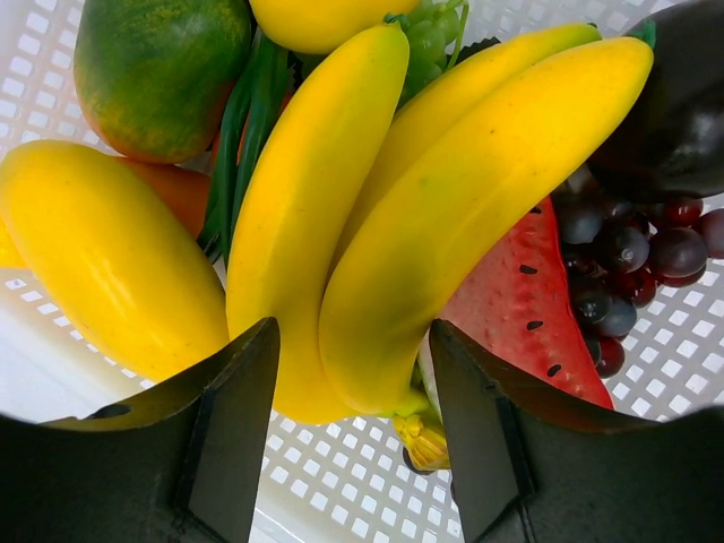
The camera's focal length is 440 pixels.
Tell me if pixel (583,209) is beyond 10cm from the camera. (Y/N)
Y

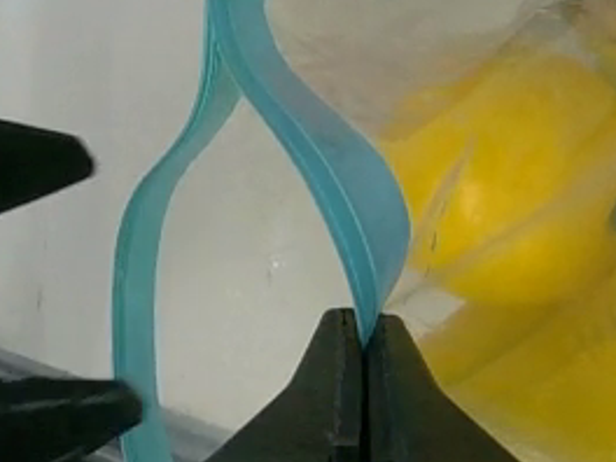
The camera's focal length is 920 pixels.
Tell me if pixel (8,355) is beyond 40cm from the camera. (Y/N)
Y

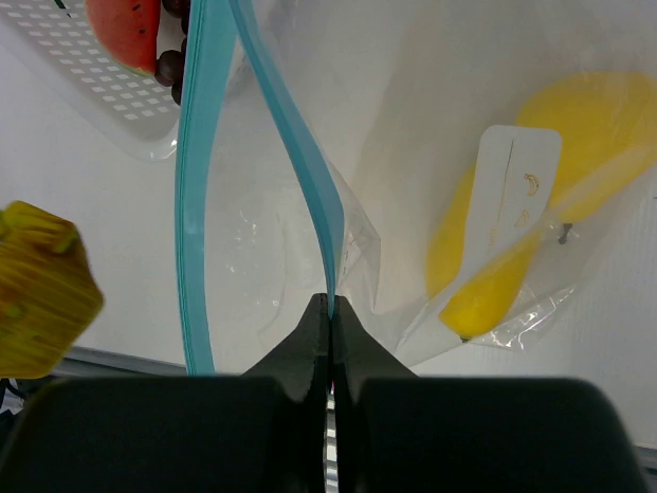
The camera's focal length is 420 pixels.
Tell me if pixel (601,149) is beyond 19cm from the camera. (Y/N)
Y

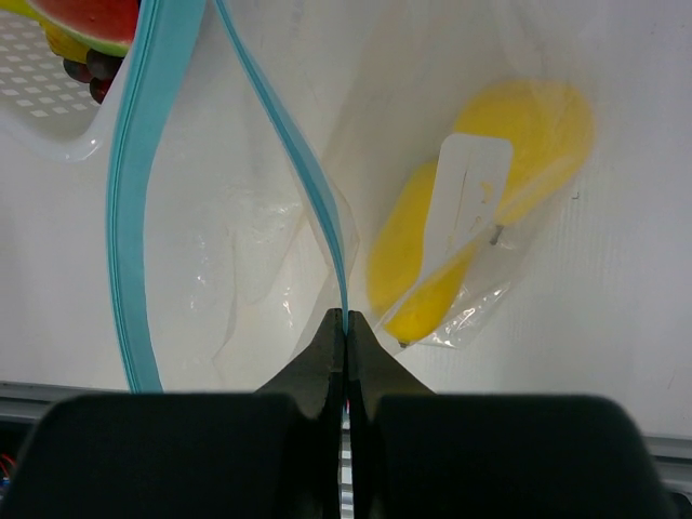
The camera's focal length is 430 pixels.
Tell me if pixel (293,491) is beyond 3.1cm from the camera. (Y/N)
Y

